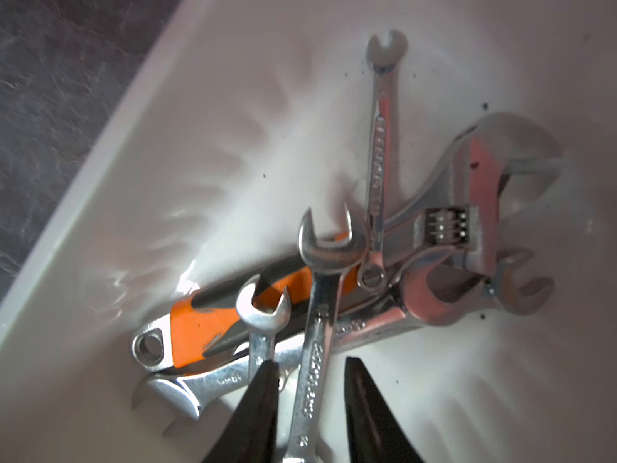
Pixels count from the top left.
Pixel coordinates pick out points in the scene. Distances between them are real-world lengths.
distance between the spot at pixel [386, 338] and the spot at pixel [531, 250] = 2.9 in
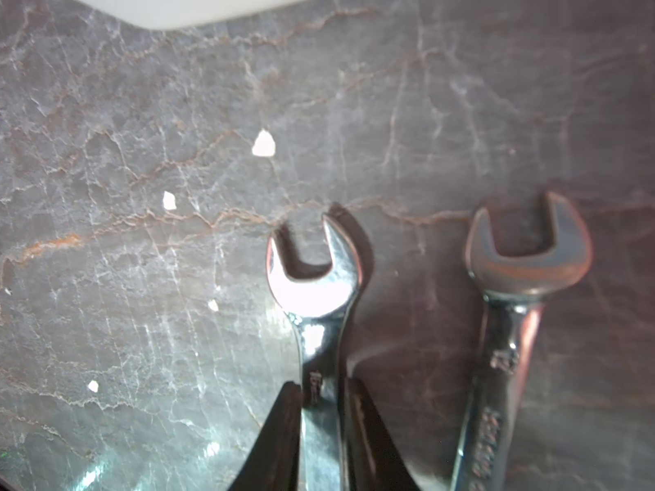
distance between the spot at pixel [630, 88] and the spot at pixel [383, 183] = 2.2 in
